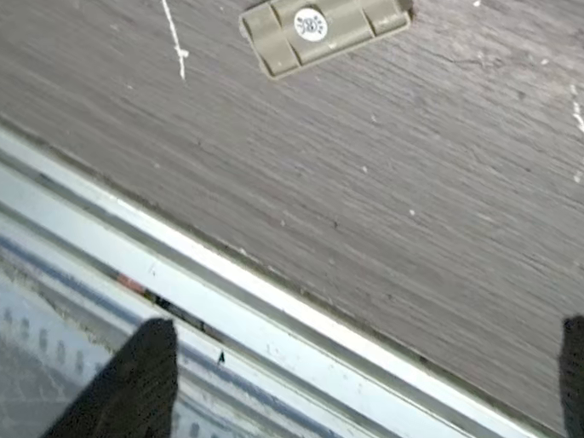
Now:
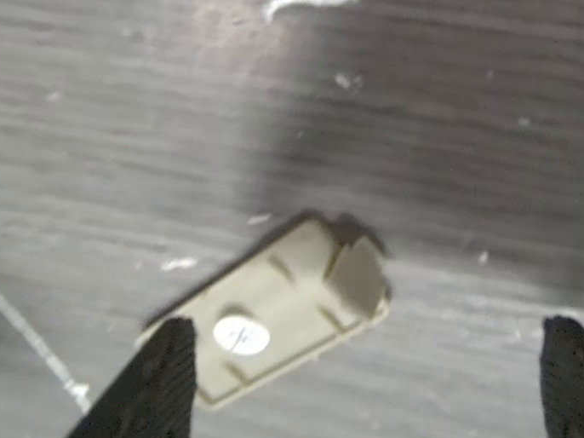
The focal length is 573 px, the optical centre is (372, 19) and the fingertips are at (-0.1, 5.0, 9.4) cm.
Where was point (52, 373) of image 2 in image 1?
[170, 36]
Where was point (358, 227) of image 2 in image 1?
out of view
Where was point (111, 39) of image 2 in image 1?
out of view
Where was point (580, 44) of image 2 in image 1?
out of view
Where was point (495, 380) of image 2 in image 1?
[460, 97]
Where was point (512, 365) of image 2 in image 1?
[474, 88]
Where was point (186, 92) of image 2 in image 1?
out of view
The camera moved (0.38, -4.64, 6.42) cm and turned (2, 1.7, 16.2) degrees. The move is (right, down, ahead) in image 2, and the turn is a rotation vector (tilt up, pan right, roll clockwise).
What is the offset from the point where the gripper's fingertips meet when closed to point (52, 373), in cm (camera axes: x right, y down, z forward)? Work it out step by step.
Same point in image 1: (170, 36)
Lens distortion: small, but non-square pixels can throw off triangulation
Depth by eye ≈ 13.8 cm
Right of the camera ≈ -7.7 cm
Down from the camera ≈ 8.0 cm
From the fingertips = (right, down, depth) - fingertips = (-7.7, 8.0, 13.8) - (-0.1, 5.0, 9.4) = (-7.6, 3.0, 4.4) cm
Between the fingers? no
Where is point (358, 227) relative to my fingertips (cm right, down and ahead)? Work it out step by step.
Same point in image 1: out of view, so can't triangulate
Depth by eye ≈ 10.6 cm
Right of the camera ≈ -0.3 cm
Down from the camera ≈ 3.6 cm
From the fingertips = (right, down, depth) - fingertips = (-0.3, 3.6, 10.6) - (-0.1, 5.0, 9.4) = (-0.2, -1.4, 1.2) cm
Between the fingers? no
